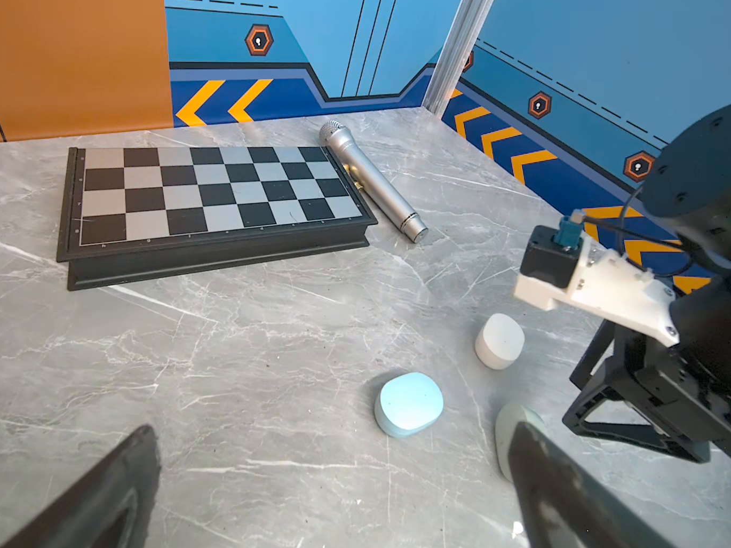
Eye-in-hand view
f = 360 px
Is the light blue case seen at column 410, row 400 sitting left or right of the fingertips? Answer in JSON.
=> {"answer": "right"}
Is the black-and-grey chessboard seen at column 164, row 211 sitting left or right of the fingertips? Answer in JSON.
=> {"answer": "left"}
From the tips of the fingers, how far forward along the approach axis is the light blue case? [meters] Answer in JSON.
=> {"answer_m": 0.150}
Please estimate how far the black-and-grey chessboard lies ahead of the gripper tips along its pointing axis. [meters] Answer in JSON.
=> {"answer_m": 0.277}
